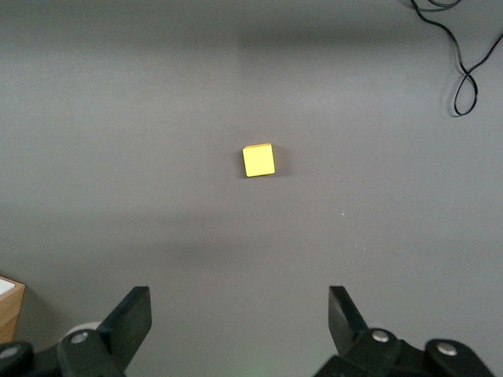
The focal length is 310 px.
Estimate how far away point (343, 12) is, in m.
0.528
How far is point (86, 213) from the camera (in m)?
0.624
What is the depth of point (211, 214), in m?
0.613
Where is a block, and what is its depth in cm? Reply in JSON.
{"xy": [258, 160], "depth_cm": 53.5}
